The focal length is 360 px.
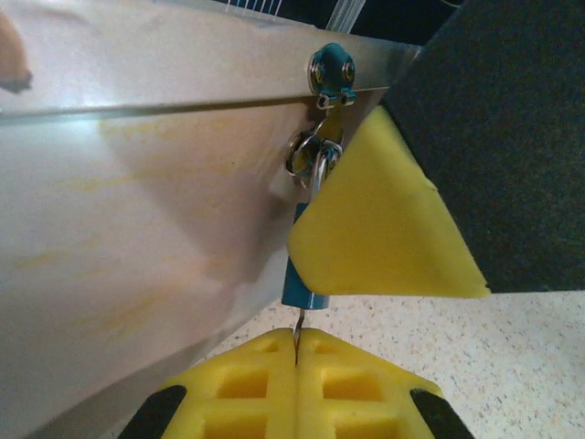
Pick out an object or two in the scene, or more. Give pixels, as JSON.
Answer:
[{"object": "key", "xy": [301, 321]}, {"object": "padlock", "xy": [299, 289]}]

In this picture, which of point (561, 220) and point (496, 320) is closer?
point (561, 220)

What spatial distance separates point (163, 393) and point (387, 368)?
0.04m

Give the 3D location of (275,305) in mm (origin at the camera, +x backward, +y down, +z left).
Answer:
(-199, 48, 9)

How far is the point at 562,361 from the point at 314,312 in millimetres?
216

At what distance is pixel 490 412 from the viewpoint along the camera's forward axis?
0.21m

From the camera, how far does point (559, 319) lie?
31.8 centimetres

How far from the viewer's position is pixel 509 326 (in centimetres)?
27.8

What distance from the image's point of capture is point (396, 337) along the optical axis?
0.22m

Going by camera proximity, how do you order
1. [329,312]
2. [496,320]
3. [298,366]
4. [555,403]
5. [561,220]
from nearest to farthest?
[561,220]
[298,366]
[329,312]
[555,403]
[496,320]

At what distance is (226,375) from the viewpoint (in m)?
0.07

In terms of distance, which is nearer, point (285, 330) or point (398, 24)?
point (285, 330)

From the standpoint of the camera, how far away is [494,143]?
0.163 feet

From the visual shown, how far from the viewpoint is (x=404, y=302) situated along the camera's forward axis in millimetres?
247

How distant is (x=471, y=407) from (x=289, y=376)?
19.1 centimetres

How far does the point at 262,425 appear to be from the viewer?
0.189 ft

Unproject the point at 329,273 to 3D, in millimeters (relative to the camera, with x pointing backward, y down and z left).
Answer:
(-76, 12, -8)

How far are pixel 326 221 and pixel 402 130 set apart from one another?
0.02 meters
